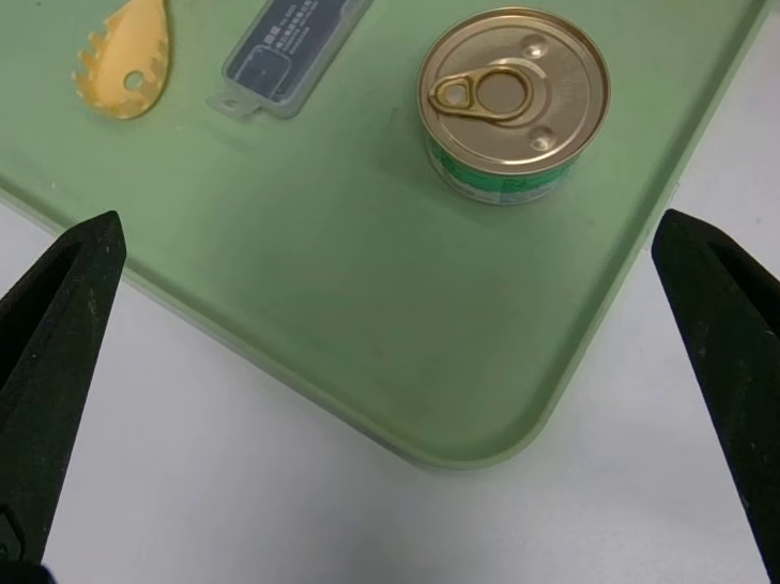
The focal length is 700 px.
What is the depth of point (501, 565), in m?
0.237
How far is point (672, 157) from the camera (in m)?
0.264
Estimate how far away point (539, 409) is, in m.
0.248
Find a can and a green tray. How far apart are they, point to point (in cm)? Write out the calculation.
Can: at (514, 83), depth ≈ 24.7 cm
Green tray: at (409, 297), depth ≈ 26.6 cm
Gap across the image ≈ 8.5 cm
Depth gap = 26.6 − 24.7 = 1.9 cm
Straight-line distance = √(gap across the image² + depth gap²) = √(8.5² + 1.9²) = 8.7 cm
